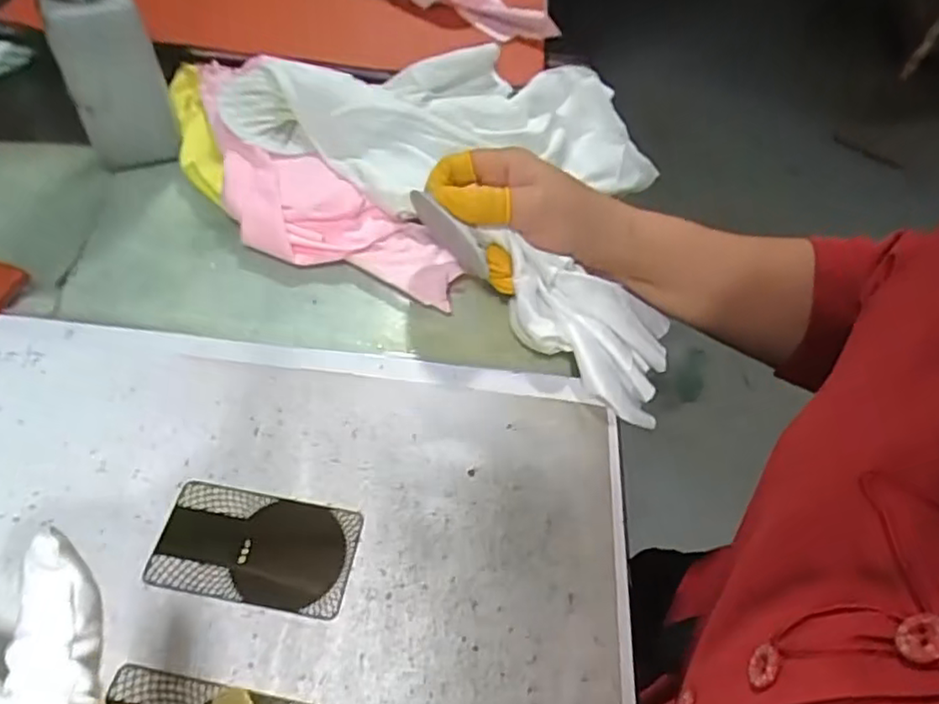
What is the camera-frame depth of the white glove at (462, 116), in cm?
44.3
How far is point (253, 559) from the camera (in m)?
0.293
